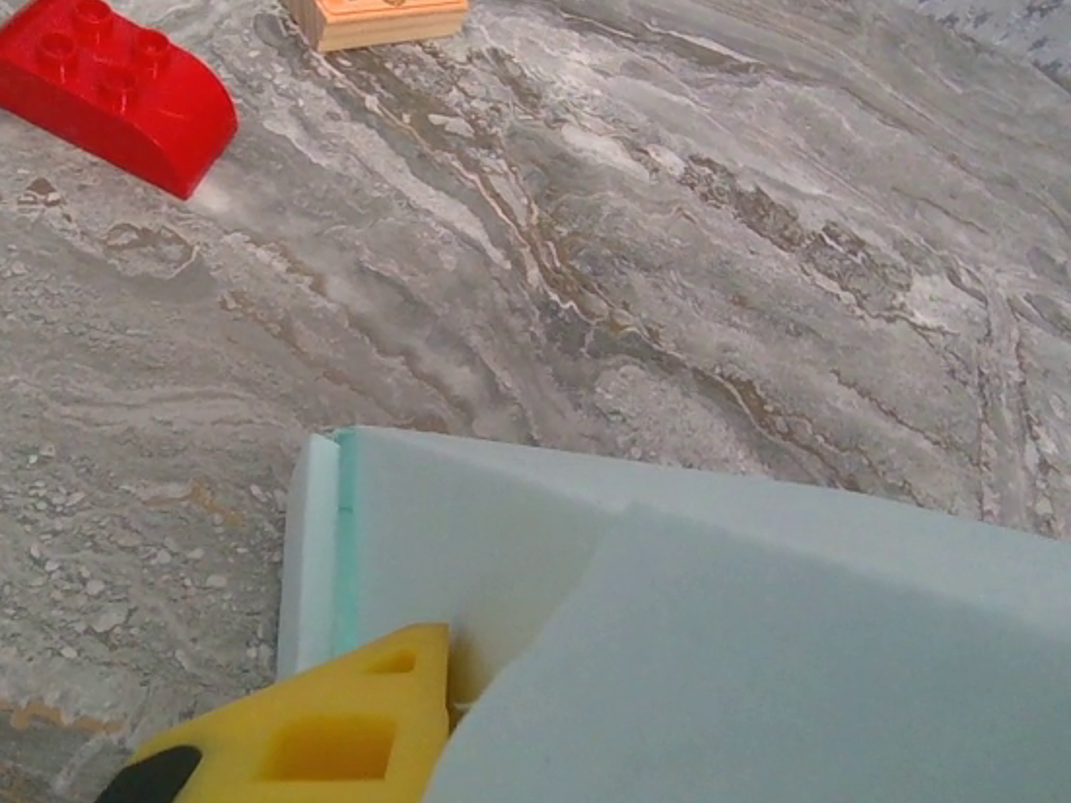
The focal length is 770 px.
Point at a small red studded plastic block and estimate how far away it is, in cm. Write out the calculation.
Location: (96, 78)
Endpoints: (73, 143), (135, 23)
Size in pixels = sqrt((135 - 73)^2 + (143 - 23)^2) = 135 px
Actual size ≈ 3.6 cm
Depth = focal length * actual size / size in pixels = 770 * 3.6 / 135 = 20.5 cm
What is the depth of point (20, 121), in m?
0.199
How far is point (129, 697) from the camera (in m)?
0.153
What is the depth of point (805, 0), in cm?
41.6
